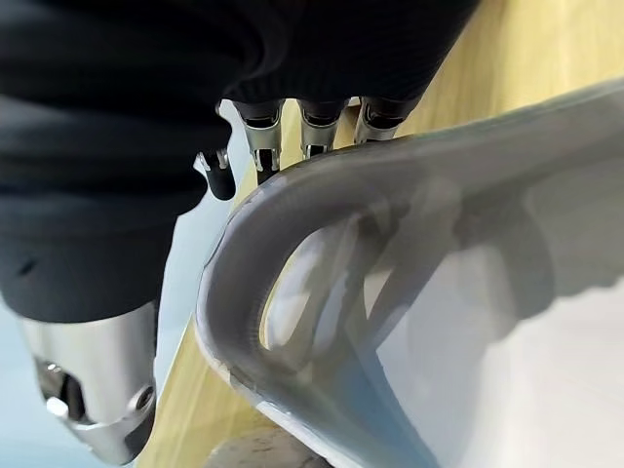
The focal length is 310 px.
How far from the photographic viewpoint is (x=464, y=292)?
0.168 metres

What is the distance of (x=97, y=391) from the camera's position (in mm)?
71

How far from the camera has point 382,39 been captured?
6.2 centimetres

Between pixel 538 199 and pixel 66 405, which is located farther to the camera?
pixel 538 199

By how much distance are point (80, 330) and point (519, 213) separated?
0.198 m

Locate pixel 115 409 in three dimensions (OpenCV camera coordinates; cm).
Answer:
(-4.4, 3.9, 7.5)

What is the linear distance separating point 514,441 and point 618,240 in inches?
4.25

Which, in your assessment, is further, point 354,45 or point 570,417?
point 570,417

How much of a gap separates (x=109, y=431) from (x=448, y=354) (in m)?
0.148

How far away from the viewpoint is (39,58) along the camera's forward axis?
1.49 inches

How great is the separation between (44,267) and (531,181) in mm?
206

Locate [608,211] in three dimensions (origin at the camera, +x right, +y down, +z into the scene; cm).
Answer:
(15.3, -1.9, 15.0)

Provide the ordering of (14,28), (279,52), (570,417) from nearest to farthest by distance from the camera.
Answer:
1. (14,28)
2. (279,52)
3. (570,417)

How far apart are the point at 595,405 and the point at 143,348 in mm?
184

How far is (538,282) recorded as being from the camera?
15.9 cm

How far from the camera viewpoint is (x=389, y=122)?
4.50 inches

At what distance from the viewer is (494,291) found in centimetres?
16.4

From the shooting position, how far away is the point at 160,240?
6.4 centimetres

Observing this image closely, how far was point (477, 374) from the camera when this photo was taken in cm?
15.3

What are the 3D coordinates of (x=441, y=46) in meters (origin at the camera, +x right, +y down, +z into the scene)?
(0.031, -0.044, 0.067)

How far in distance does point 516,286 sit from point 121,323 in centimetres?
18.0

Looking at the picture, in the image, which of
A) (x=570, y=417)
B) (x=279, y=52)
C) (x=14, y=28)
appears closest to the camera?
(x=14, y=28)

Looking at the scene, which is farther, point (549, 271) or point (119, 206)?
point (549, 271)
